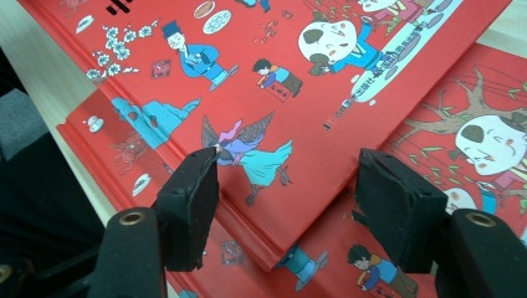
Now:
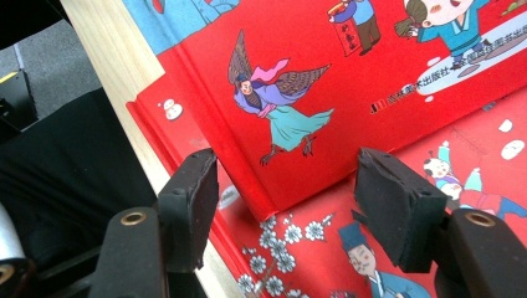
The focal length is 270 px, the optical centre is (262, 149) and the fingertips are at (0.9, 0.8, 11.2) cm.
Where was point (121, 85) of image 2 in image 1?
[60, 115]
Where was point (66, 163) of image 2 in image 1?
[21, 200]
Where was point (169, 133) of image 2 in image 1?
[93, 144]
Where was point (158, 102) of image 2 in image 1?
[84, 120]
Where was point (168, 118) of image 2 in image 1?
[91, 131]
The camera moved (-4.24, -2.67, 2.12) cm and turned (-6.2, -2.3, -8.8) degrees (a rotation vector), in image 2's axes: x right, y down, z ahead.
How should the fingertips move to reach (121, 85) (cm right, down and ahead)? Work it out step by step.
In image 1: (60, 115)
Lens distortion: small
Corrected for the turn = (60, 115) rotated by (6.2, 2.3, 8.8) degrees = (81, 56)
Shift in x = 81 - 121 = -40 px
Pixels from centre = 81 - 262 = -181 px
Depth = (focal length * move right - pixels from centre * move ahead) / shift = (270 * (-4.24) - (-181) * 2.12) / (-40) = (-1144.8 - (-383.72)) / (-40) = -761.08 / (-40) = 19.0 cm
Right of the camera = (x - centre x) * depth / focal length = (121 - 262) * 19.0 / 270 = -9.9 cm
Down from the camera = (y - centre y) * depth / focal length = (85 - 149) * 19.0 / 270 = -4.5 cm
From the fingertips = (right, down, depth) - fingertips = (-9.9, -4.5, 19.0) - (0.9, 0.8, 11.2) = (-10.8, -5.3, 7.8) cm
If I closed now, would that point be between the fingertips? no
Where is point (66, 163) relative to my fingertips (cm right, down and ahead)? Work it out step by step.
In image 1: (21, 200)
Lens distortion: small
Corrected for the turn = (21, 200) rotated by (6.2, 2.3, 8.8) degrees = (39, 134)
Shift in y = 134 - 163 = -29 px
Pixels from centre = 134 - 149 = -15 px
Depth = (focal length * move down - pixels from centre * move ahead) / shift = (270 * (-2.67) - (-15) * 2.12) / (-29) = (-720.9 - (-31.8)) / (-29) = -689.1 / (-29) = 23.8 cm
Right of the camera = (x - centre x) * depth / focal length = (66 - 262) * 23.8 / 270 = -17.3 cm
Down from the camera = (y - centre y) * depth / focal length = (163 - 149) * 23.8 / 270 = 1.2 cm
From the fingertips = (right, down, depth) - fingertips = (-17.3, 1.2, 23.8) - (0.9, 0.8, 11.2) = (-18.2, 0.4, 12.6) cm
If I closed now, would that point be between the fingertips? no
